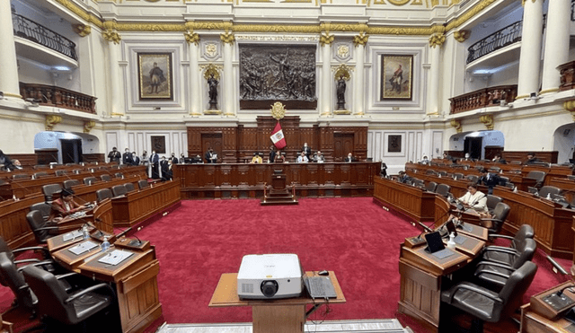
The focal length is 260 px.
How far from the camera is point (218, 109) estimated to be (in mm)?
13461

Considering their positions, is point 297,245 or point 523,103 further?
point 523,103

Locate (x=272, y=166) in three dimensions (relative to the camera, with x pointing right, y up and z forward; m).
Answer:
(-0.53, 0.00, 9.40)

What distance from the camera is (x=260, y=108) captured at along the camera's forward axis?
1346 cm

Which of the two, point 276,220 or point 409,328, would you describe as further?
point 276,220

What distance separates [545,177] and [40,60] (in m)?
19.7

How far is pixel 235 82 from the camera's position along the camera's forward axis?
13391mm

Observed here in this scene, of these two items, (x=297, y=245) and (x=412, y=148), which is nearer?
(x=297, y=245)

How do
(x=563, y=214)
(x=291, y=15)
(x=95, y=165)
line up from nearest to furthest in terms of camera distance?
(x=563, y=214) < (x=95, y=165) < (x=291, y=15)

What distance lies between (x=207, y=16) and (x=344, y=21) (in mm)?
6722

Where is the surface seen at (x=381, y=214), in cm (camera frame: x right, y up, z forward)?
(244, -126, 689)

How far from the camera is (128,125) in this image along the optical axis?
44.3 feet

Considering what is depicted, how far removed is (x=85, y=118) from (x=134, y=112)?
208cm

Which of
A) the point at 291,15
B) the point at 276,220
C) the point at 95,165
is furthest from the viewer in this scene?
the point at 291,15

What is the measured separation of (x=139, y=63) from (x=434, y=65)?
15.0 metres

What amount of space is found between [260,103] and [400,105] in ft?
24.4

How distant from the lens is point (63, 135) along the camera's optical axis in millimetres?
14820

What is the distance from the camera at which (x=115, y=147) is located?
42.7 feet

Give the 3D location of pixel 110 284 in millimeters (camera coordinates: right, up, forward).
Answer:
(-1664, -1112, 2484)

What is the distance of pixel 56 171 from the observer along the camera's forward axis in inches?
300

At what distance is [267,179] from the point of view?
935 cm

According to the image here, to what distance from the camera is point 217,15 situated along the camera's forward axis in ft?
41.8

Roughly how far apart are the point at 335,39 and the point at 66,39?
12836 mm
